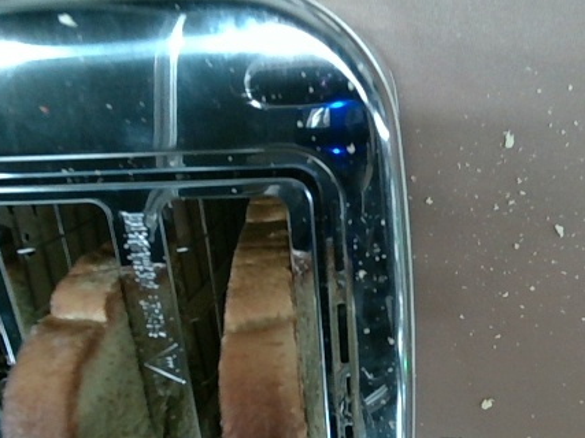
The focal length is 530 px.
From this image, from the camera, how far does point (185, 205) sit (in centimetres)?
16.4

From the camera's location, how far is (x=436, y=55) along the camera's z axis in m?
0.298

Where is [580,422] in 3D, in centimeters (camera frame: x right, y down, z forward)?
(20.5, 14.5, 34.8)

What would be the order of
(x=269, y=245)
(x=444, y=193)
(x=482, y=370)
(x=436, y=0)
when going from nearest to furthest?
(x=269, y=245)
(x=436, y=0)
(x=444, y=193)
(x=482, y=370)

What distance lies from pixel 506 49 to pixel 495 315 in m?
0.165

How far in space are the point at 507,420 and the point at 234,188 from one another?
309mm

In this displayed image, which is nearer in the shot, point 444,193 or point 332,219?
point 332,219

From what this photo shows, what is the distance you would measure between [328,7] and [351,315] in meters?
0.208

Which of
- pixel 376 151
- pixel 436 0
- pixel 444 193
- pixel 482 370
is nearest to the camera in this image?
pixel 376 151

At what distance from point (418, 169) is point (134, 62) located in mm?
212

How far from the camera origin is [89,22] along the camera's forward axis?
0.457 ft

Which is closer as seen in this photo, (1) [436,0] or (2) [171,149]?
(2) [171,149]

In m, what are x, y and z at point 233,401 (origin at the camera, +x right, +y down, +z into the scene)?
(-0.013, 0.041, 0.118)

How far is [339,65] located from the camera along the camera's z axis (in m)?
0.132

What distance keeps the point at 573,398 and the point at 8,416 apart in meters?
0.348

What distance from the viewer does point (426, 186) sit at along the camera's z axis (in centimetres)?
31.9

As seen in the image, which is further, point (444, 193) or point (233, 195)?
point (444, 193)

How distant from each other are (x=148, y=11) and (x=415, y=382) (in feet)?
0.985

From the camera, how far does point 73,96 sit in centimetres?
14.4

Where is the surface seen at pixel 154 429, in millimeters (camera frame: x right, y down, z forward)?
(-44, 68, 171)

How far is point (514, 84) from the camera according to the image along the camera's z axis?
0.966 feet

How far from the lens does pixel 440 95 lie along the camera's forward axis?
30.3cm

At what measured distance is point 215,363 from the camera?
0.182 metres
